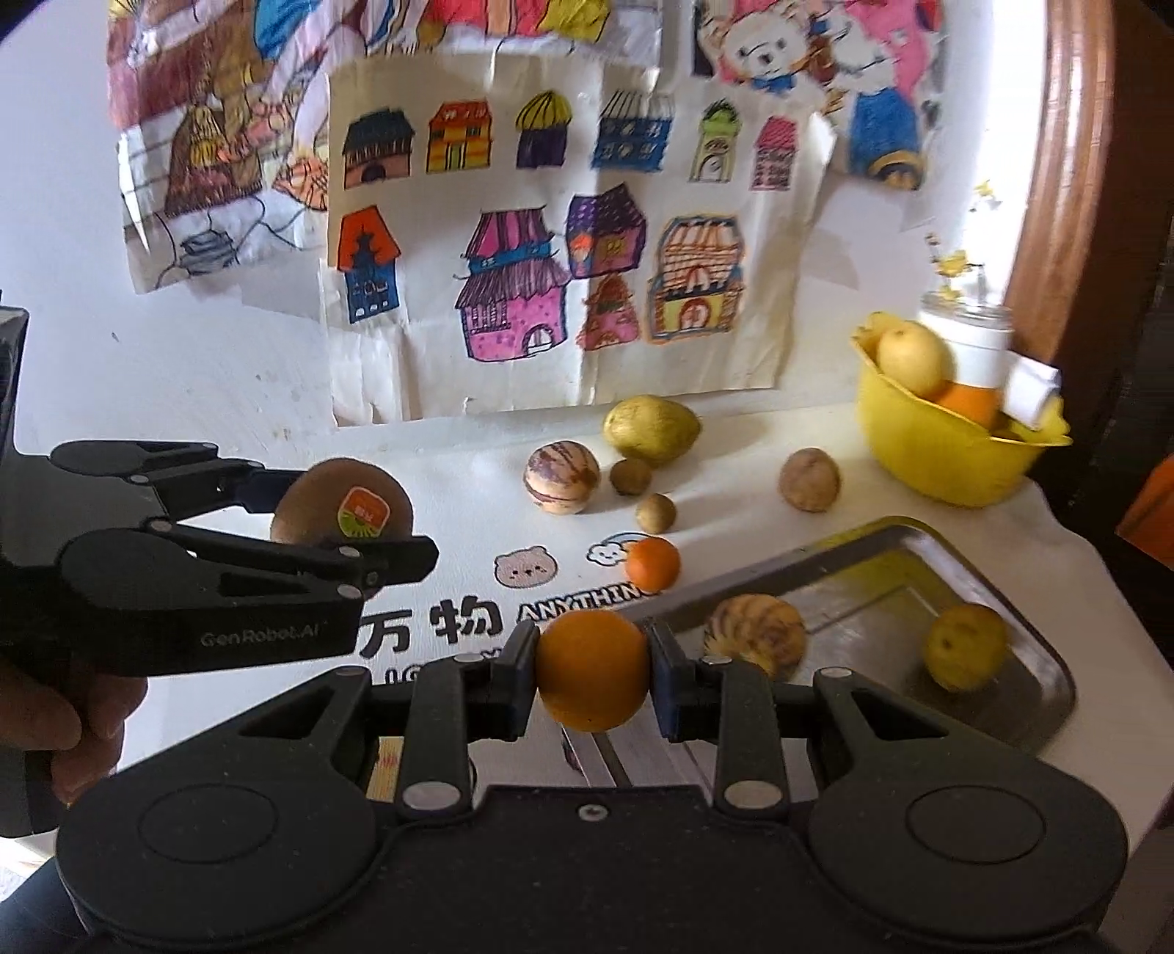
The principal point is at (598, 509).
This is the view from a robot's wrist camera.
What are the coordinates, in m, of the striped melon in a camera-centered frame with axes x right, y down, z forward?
(0.078, 0.060, 0.250)
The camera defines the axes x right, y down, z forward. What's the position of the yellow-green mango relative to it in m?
(0.041, -0.054, 0.393)
